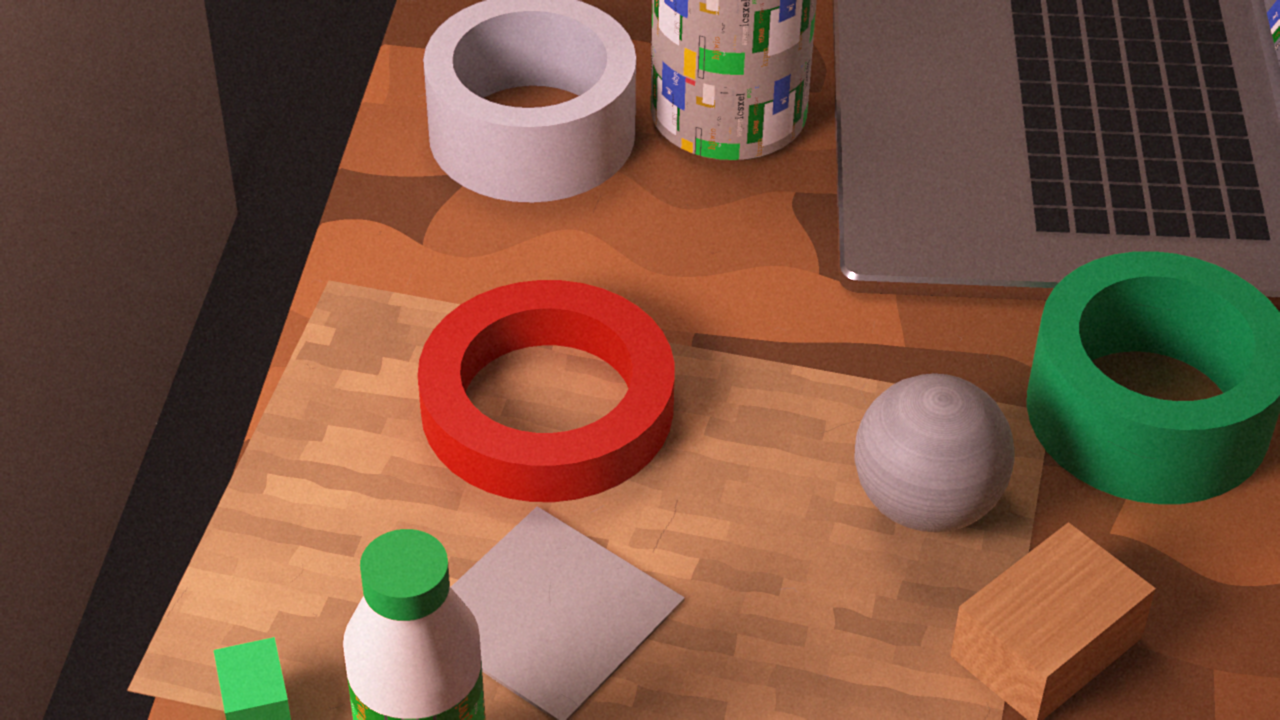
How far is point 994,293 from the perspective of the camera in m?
1.062

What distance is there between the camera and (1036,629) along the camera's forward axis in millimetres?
890

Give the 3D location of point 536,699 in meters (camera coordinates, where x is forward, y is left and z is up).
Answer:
(0.901, 0.041, -0.135)

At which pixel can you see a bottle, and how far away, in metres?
(412, 636), 0.776 metres

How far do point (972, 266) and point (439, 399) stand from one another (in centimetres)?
26.3

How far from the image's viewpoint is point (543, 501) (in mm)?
975

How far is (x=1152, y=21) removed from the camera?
47.08 inches

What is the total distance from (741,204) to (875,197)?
6.6 cm

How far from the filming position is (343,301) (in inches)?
41.72

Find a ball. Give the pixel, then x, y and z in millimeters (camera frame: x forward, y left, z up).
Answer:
[934, 453], at (920, -120, -38)

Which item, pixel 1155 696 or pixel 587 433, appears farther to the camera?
pixel 587 433

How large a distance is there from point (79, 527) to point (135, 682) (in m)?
0.870

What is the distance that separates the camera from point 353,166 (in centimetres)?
112.7

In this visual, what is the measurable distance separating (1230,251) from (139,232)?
1.010m

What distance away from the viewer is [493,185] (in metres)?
1.106

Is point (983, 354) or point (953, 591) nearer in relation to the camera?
point (953, 591)

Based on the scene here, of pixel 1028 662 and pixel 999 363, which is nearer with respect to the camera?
pixel 1028 662

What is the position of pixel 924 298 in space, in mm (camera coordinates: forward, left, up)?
(1066, -134, 29)

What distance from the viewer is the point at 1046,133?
3.708 ft
